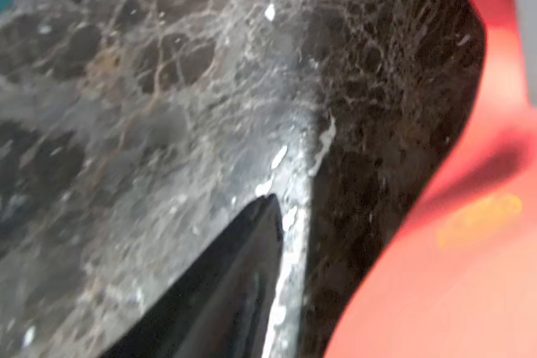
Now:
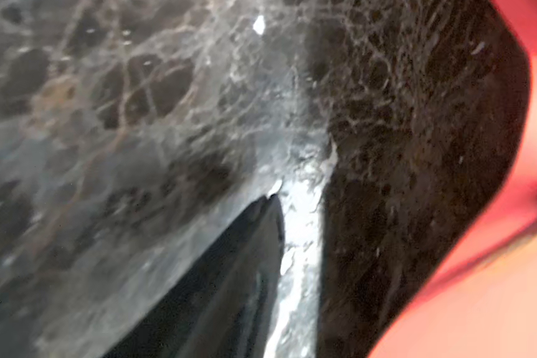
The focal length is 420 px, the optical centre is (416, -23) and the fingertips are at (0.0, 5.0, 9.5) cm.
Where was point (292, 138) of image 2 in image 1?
[296, 111]
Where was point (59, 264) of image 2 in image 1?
[104, 202]
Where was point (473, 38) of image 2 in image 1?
[459, 31]
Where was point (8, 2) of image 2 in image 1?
out of view
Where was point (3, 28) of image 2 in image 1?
[67, 7]
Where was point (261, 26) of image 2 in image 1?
[271, 13]
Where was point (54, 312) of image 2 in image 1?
[99, 242]
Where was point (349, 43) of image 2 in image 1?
[347, 31]
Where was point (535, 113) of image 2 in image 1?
[489, 75]
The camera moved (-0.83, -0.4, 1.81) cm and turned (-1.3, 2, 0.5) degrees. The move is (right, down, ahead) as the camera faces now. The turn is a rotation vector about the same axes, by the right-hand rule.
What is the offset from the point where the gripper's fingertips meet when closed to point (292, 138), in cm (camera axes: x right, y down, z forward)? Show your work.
Match in image 1: (296, 111)
Lens distortion: small
Without the rotation = (296, 111) rotated by (1.3, -2, -0.5) degrees = (282, 103)
Disparity in y = 103 - 138 = -35 px
Pixels from centre = 103 - (-23) = 126 px
Depth = (focal length × move down - pixels from centre × move ahead) / disparity = (420 × (-0.4) - 126 × 1.81) / (-35) = (-168 - 228.06) / (-35) = -396.06 / (-35) = 11.3 cm
Right of the camera ≈ -3.3 cm
Down from the camera ≈ 4.1 cm
Offset = (right, down, depth) - fingertips = (-3.3, 4.1, 11.3) - (0.0, 5.0, 9.5) = (-3.3, -0.9, 1.8) cm
Would the fingertips close on that exact spot? no
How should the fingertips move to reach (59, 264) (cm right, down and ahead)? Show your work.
Match in image 1: (104, 202)
Lens distortion: small
Without the rotation = (104, 202) rotated by (1.3, -2, -0.5) degrees = (87, 199)
Disparity in y = 199 - 264 = -65 px
Pixels from centre = 199 - (-23) = 222 px
Depth = (focal length × move down - pixels from centre × move ahead) / disparity = (420 × (-0.4) - 222 × 1.81) / (-65) = (-168 - 401.82) / (-65) = -569.82 / (-65) = 8.8 cm
Right of the camera ≈ -7.5 cm
Down from the camera ≈ 5.6 cm
Offset = (right, down, depth) - fingertips = (-7.5, 5.6, 8.8) - (0.0, 5.0, 9.5) = (-7.5, 0.6, -0.7) cm
Would the fingertips close on that exact spot? no
